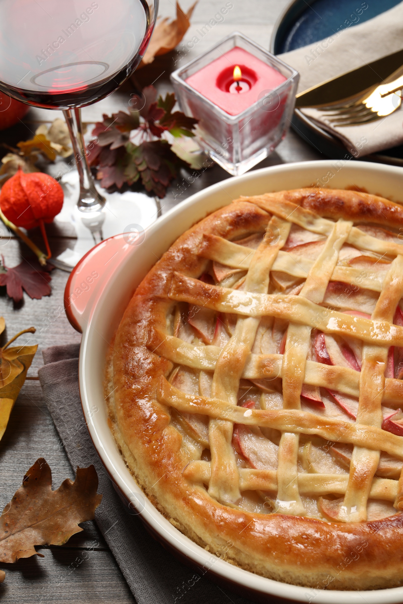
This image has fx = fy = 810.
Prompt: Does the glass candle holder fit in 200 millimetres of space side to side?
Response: Yes.

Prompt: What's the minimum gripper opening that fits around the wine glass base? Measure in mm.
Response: 71 millimetres.

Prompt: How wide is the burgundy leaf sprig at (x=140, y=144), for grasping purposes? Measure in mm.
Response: 64 millimetres.

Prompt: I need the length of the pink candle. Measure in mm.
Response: 63 millimetres.

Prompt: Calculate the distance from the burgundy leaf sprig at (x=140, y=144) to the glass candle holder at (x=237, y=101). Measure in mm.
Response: 74 millimetres.

